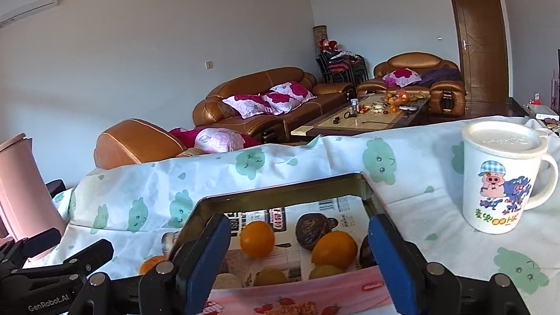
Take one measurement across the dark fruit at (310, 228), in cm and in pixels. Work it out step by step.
Actual size ≈ 3.7 cm
Opposite edges: (297, 241), (324, 215)
Apparent size = √((324 − 297)² + (241 − 215)²) = 37 px
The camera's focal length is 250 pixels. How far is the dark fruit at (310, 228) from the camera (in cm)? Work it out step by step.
Depth = focal length × actual size / apparent size = 250 × 3.7 / 37 = 25.0 cm
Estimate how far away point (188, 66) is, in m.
2.52
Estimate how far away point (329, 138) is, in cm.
35.5
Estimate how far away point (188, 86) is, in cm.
256.1
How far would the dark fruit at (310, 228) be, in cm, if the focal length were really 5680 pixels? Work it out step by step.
Depth = focal length × actual size / apparent size = 5680 × 3.7 / 37 = 568.0 cm
